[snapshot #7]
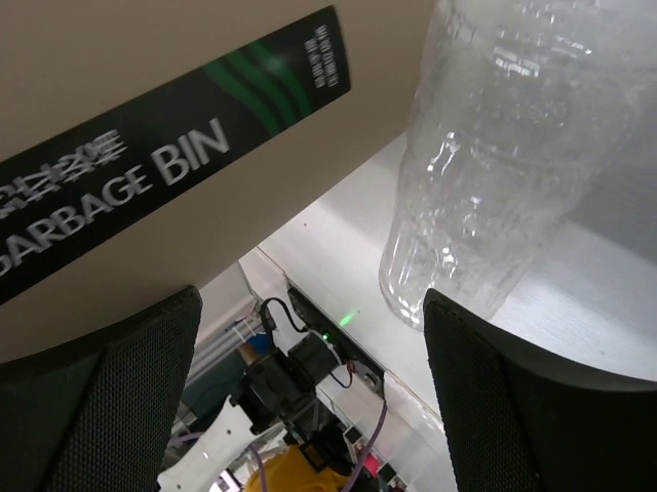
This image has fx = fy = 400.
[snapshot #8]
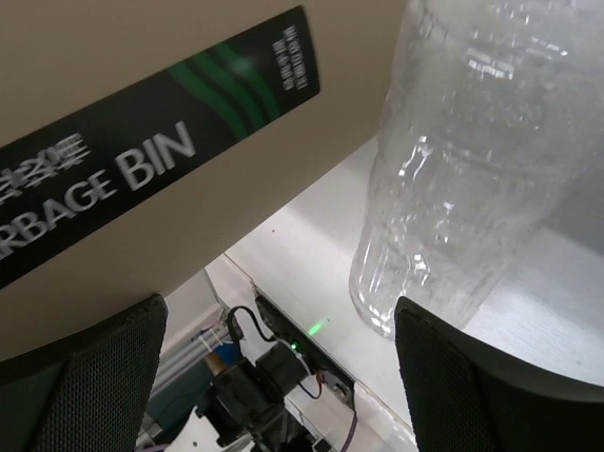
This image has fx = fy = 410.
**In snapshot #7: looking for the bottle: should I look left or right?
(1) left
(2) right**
2

